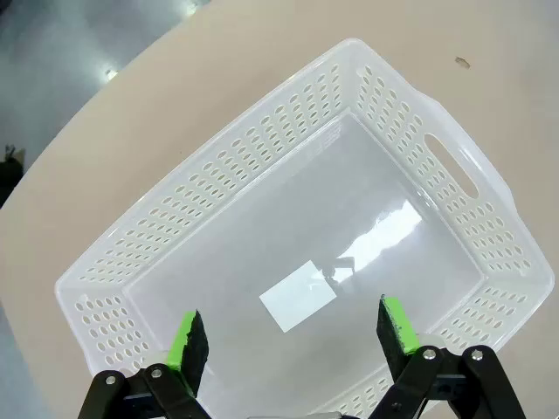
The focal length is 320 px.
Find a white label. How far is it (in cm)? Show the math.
Location: (297, 296)
Edges: (271, 315), (323, 278)
Size in pixels = sqrt((323 - 271)^2 + (315 - 278)^2) = 64 px
Actual size ≈ 5.2 cm
Depth = focal length * actual size / size in pixels = 320 * 5.2 / 64 = 26.0 cm
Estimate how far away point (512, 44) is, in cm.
26.9
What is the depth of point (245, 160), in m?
0.227
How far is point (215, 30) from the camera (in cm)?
29.1
